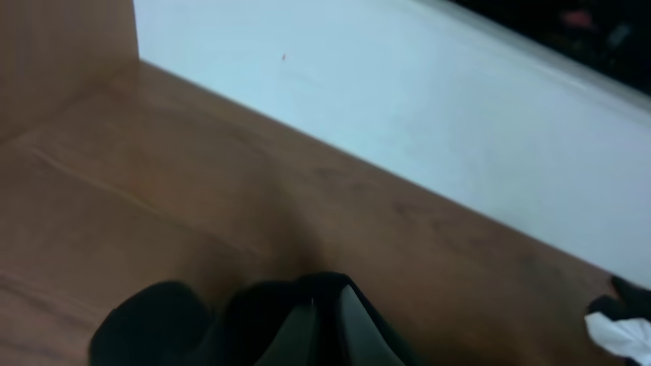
1. ok so pixel (7, 133) and pixel (465, 178), which one is further away from the camera in this shot
(a) pixel (7, 133)
(b) pixel (465, 178)
(b) pixel (465, 178)
2. how far pixel (465, 178) from pixel (185, 48)
(a) 0.715 m
(b) 0.456 m
(a) 0.715 m
3. Which is further off, pixel (589, 71) or pixel (178, 108)?
(a) pixel (589, 71)
(b) pixel (178, 108)
(b) pixel (178, 108)
4. What is the distance between the camera and pixel (623, 272)?
(a) 2.434 m
(b) 0.839 m
(c) 1.196 m
(d) 1.707 m
(b) 0.839 m
5. Please give distance of pixel (7, 133) from pixel (589, 71).
(a) 1.037 m
(b) 1.746 m
(c) 4.947 m
(d) 2.939 m
(a) 1.037 m
